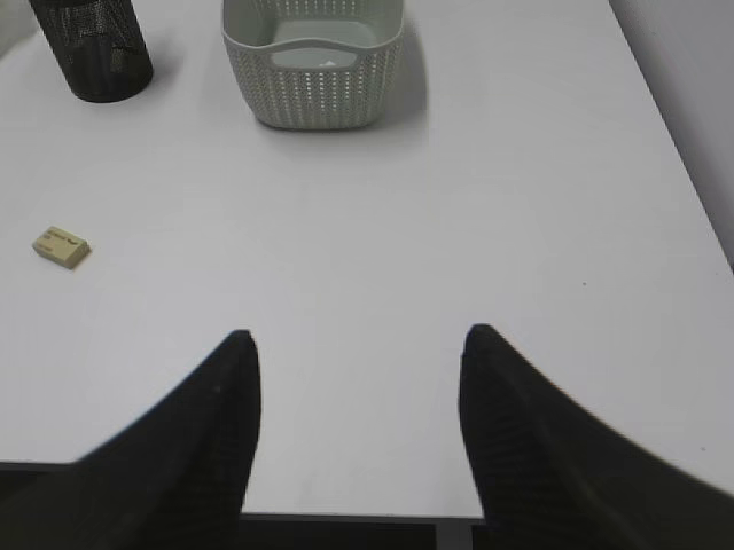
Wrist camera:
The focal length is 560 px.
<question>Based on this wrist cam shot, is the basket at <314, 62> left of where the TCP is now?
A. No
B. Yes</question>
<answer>B. Yes</answer>
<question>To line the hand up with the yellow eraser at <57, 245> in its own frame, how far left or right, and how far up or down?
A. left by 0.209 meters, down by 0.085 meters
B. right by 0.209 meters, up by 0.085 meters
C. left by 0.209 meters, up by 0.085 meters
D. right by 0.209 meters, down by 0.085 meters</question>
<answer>A. left by 0.209 meters, down by 0.085 meters</answer>
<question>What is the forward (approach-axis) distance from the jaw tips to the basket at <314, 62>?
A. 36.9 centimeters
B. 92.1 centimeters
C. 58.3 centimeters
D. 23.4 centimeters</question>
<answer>A. 36.9 centimeters</answer>
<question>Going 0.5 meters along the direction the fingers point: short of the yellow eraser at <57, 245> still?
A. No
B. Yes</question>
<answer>A. No</answer>
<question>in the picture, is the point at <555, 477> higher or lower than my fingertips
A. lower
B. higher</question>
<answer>A. lower</answer>
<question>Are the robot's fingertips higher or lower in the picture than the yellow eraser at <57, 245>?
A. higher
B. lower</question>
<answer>B. lower</answer>
